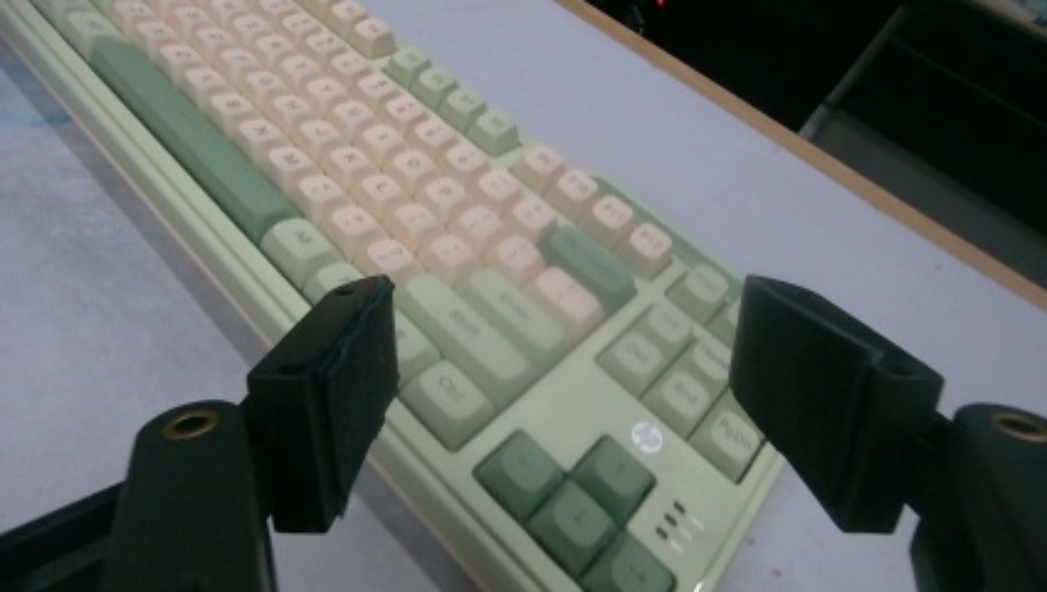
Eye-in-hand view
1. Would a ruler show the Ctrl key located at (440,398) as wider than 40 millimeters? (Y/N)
N.
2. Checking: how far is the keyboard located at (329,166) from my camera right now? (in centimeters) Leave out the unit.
20.0
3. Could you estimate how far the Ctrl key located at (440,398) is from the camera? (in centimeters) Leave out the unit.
14.9
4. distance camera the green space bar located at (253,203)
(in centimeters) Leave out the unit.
17.6
